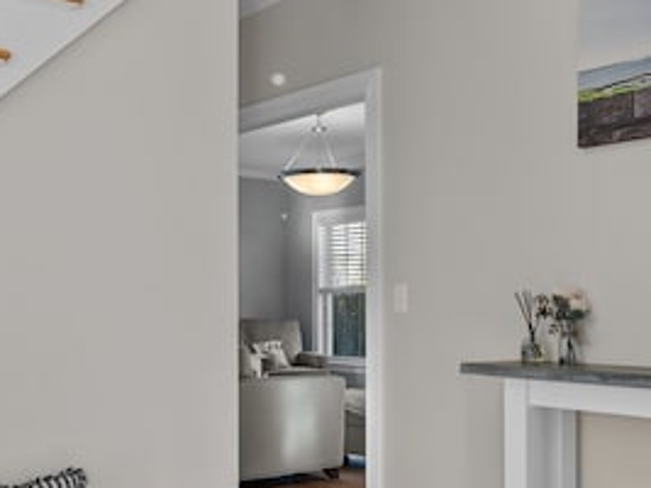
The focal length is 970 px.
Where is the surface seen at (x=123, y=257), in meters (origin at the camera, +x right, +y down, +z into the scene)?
(-0.65, 0.04, 3.07)

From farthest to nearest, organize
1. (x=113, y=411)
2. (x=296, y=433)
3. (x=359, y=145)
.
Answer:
(x=359, y=145) > (x=296, y=433) > (x=113, y=411)

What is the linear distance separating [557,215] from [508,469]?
935mm

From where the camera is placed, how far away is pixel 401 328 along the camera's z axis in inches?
165

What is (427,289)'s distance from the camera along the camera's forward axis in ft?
13.4

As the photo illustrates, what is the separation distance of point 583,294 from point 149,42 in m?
1.74

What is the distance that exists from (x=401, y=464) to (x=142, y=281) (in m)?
1.62

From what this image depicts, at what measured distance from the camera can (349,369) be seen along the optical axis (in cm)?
926

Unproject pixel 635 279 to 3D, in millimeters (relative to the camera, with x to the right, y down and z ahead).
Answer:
(1031, 123, 3385)

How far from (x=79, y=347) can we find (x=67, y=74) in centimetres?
85

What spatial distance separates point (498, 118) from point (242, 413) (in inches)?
110

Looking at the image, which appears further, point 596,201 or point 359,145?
point 359,145

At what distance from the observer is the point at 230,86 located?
11.0ft

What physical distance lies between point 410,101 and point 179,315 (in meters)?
1.57

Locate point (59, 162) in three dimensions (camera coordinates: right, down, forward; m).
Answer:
(-0.82, -0.25, 2.94)

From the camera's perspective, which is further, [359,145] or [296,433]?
[359,145]

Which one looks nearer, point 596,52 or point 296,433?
point 596,52

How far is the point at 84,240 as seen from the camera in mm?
2980

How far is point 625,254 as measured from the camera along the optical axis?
11.2 feet

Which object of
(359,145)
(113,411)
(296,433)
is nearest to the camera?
(113,411)

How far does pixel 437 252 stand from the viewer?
13.3 ft

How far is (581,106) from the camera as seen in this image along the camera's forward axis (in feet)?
11.7

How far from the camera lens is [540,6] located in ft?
12.2
